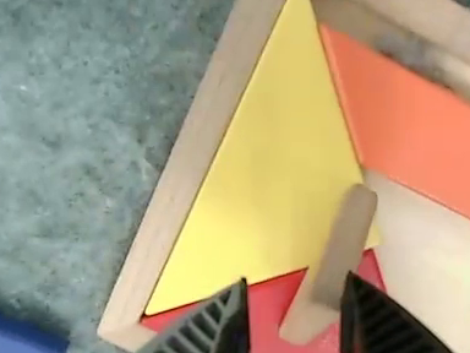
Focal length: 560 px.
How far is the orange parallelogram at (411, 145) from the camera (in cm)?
12.3
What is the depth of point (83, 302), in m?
0.150
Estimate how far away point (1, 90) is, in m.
0.131
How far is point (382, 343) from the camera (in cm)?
10.0
